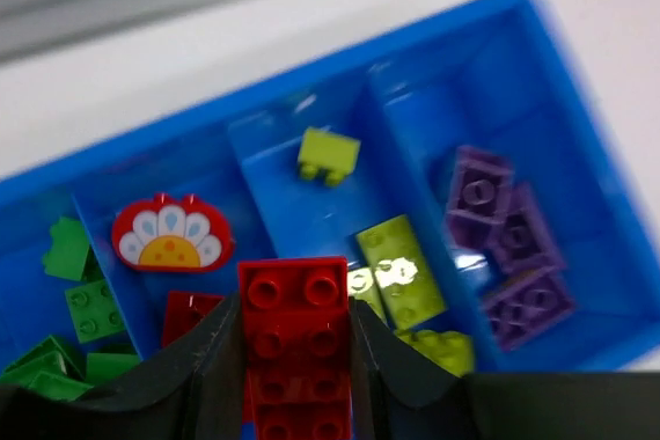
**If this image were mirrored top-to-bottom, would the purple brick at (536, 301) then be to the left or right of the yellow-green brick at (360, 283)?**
right

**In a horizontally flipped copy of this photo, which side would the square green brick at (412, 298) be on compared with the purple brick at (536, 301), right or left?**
right

